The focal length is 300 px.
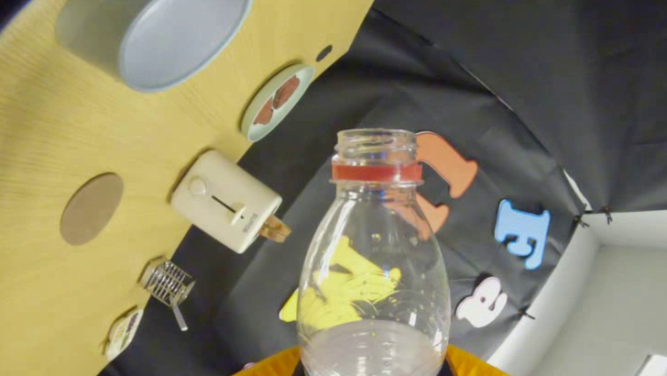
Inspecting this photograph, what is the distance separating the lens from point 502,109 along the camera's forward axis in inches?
38.16

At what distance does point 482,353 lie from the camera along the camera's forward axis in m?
1.093

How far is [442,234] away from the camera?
3.263 ft

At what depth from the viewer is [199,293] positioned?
30.69 inches

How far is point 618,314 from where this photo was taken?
1.132m

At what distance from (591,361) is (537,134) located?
1.756m

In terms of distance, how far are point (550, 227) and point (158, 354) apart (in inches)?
69.36

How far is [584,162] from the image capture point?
0.922m

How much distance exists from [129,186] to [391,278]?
378 millimetres

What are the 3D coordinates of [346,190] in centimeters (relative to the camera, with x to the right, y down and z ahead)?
(0.4, 0.1, 10.0)

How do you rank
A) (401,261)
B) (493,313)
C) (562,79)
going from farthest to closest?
(493,313), (562,79), (401,261)

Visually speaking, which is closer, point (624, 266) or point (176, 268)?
point (176, 268)

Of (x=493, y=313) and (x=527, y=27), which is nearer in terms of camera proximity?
(x=527, y=27)

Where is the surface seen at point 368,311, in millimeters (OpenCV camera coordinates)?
(10, 44, 87)

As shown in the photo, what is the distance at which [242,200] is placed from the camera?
0.466 meters

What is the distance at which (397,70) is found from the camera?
916 millimetres

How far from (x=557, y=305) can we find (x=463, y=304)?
3.450ft
